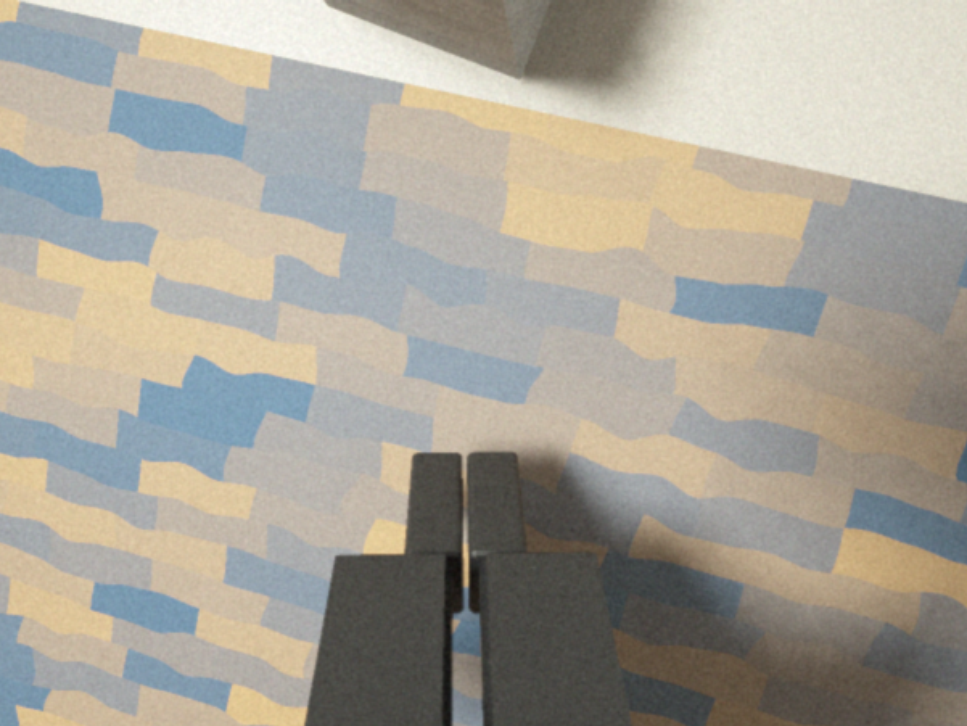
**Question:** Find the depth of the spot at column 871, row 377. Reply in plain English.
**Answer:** The camera is 11.8 centimetres from the spot at column 871, row 377.

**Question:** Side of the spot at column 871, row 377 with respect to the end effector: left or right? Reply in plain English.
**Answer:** Should be right.

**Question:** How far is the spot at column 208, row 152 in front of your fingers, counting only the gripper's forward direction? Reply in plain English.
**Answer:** 4.7 centimetres forward.

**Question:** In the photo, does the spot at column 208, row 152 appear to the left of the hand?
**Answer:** Yep

